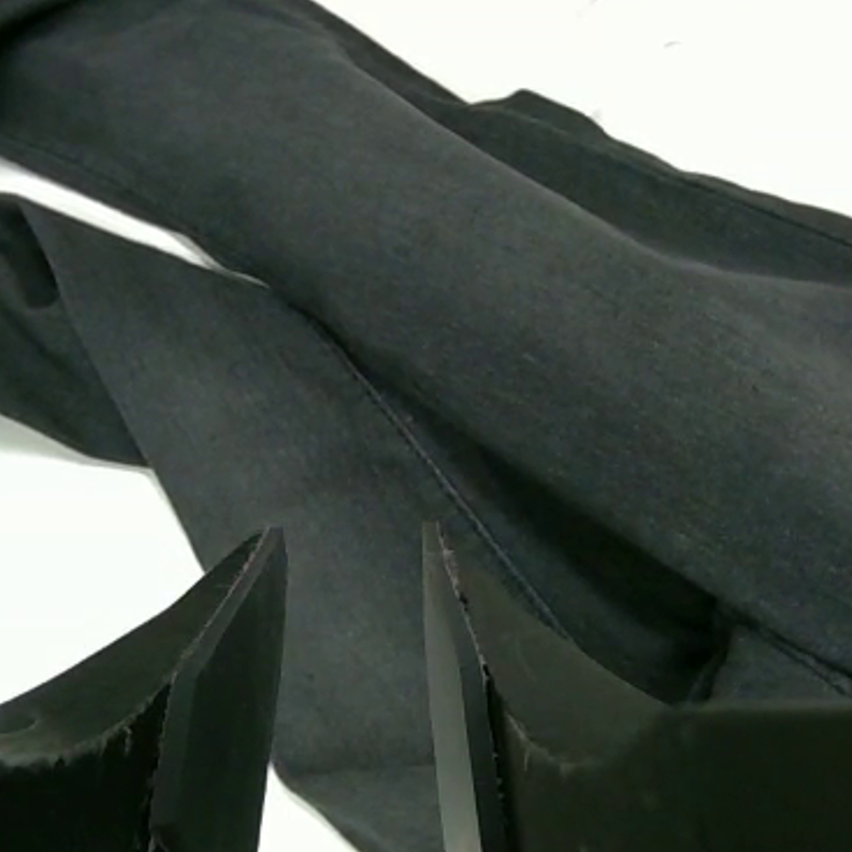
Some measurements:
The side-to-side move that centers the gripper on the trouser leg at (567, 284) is 2.4 inches to the right.
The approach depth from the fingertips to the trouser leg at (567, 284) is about 5.3 inches.
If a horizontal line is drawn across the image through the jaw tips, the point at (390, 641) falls below it.
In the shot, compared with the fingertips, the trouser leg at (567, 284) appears higher.
